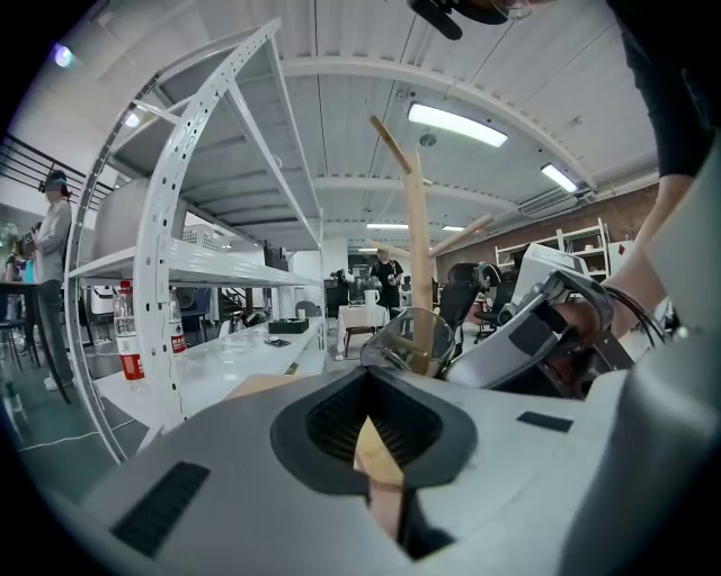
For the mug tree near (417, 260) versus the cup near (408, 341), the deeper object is the mug tree.
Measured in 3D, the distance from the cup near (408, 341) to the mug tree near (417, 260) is 0.09 metres.
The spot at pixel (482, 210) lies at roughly 3.59 metres from the camera.
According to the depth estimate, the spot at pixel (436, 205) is 3.60 metres from the camera.
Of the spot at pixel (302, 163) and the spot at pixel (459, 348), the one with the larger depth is the spot at pixel (459, 348).
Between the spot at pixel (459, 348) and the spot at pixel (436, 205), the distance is 3.45 metres.
